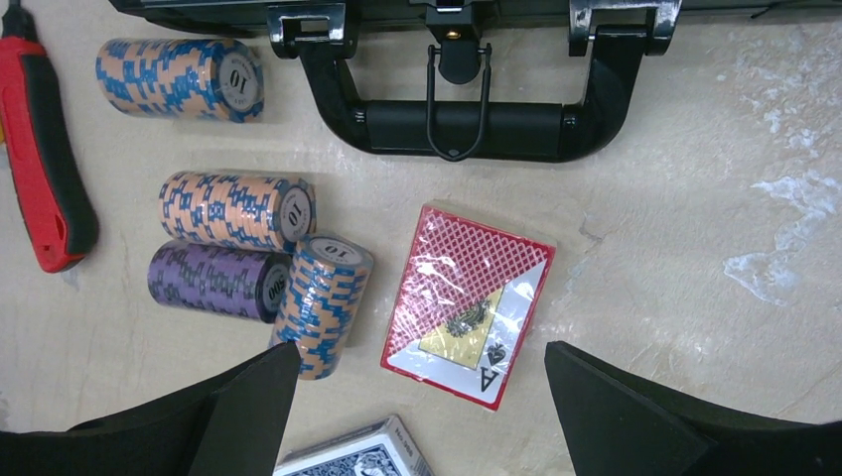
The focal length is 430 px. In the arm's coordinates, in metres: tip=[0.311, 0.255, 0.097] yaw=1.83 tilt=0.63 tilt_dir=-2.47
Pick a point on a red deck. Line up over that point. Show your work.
Red deck: at (467, 302)
Going straight down, the gripper lands at: (460, 295)
Offset right in the picture: about 0.003 m
Offset up in the picture: about -0.003 m
Picture right, in the arm's axes = (cos(yaw), sin(yaw)) = (cos(1.83), sin(1.83)) = (-0.256, 0.967)
Picture up, in the arm's axes = (-sin(yaw), cos(yaw)) = (-0.967, -0.256)
Move = offset right * picture right + offset up * picture up = 0.003 * (-0.256, 0.967) + (-0.003) * (-0.967, -0.256) = (0.002, 0.004) m
New position = tip + move = (0.311, 0.255) + (0.002, 0.004) = (0.313, 0.259) m
Length of the move = sqrt(0.002^2 + 0.004^2) = 0.004 m
Lined up before moving (within 0.02 m)? 0.004 < 0.02, so yes
